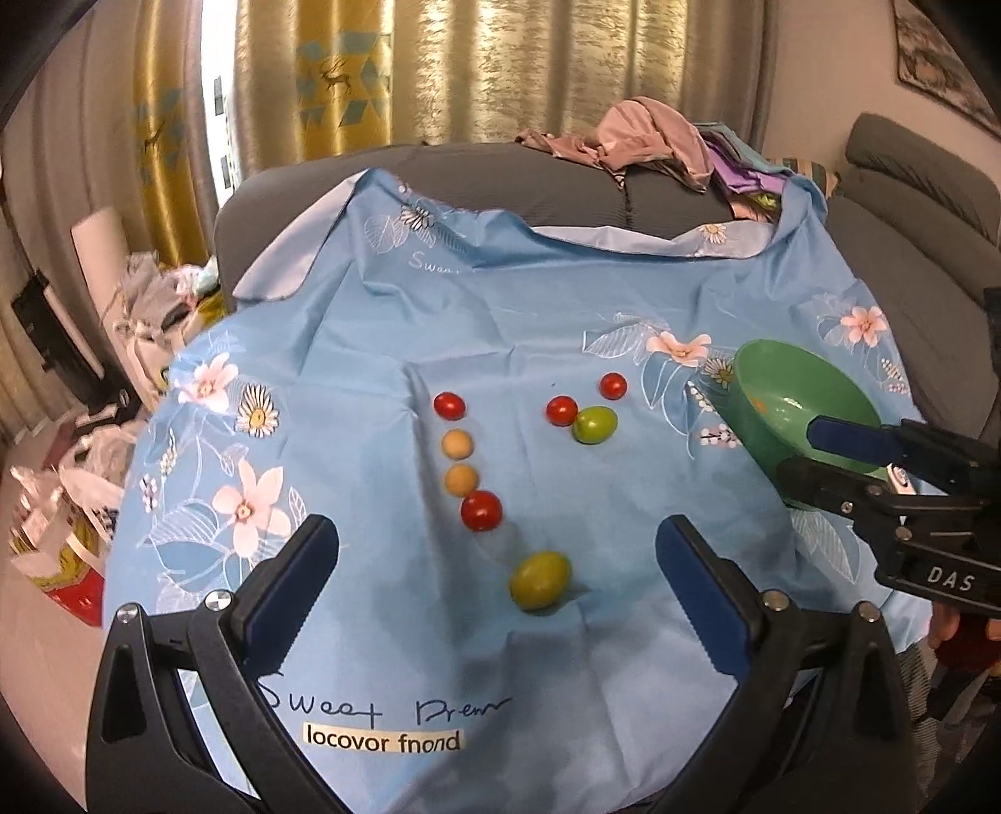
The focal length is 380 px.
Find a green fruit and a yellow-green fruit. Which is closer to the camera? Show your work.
Green fruit: pixel (594, 425), depth ~ 33.2 cm
Yellow-green fruit: pixel (540, 579), depth ~ 22.2 cm
Compare the depths: 22.2 < 33.2
Answer: yellow-green fruit
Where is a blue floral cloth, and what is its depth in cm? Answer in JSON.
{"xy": [501, 325], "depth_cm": 45.6}
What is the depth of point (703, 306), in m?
0.511
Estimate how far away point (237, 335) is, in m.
0.434
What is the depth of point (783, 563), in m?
0.229
